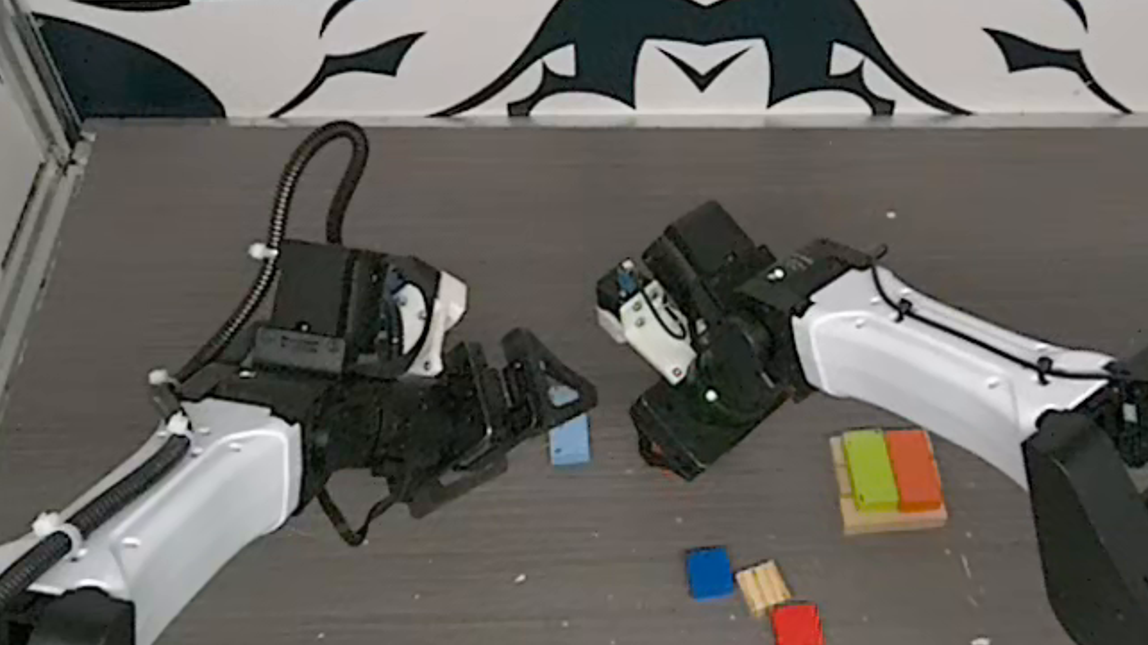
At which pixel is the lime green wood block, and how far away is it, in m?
(866, 451), 0.992 m
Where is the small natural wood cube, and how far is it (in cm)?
(764, 585), 93.5 cm
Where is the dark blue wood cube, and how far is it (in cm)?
(710, 574), 94.3 cm
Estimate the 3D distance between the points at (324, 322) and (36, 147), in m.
0.684
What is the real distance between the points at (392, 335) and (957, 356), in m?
0.330
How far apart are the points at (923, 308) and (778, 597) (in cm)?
30.9
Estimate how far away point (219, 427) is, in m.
0.623
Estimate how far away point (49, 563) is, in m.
0.499
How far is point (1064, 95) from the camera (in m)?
1.264
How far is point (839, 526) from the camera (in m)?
0.976
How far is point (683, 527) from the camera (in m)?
0.978
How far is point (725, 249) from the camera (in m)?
0.839
